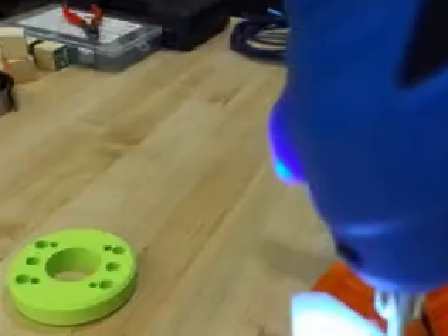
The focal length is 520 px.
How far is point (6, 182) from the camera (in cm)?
48.0
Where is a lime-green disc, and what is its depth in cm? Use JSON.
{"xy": [71, 274], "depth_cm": 39.0}
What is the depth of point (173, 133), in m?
0.59
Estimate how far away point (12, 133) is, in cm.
55.2
